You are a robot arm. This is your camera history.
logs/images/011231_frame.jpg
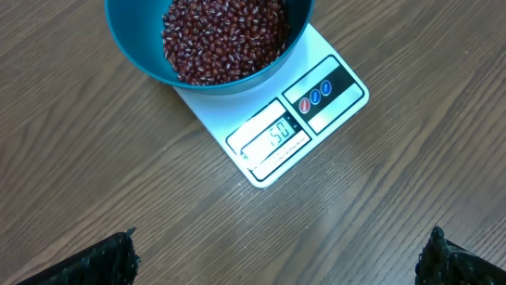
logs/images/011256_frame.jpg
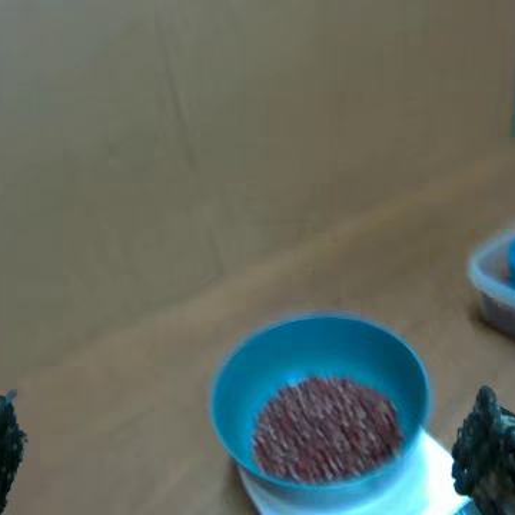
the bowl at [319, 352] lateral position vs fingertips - right 7 centimetres
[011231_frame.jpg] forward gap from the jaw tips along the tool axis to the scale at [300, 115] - 21 centimetres
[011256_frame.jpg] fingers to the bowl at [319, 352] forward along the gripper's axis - 28 centimetres
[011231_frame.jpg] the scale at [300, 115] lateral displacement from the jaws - right 2 centimetres
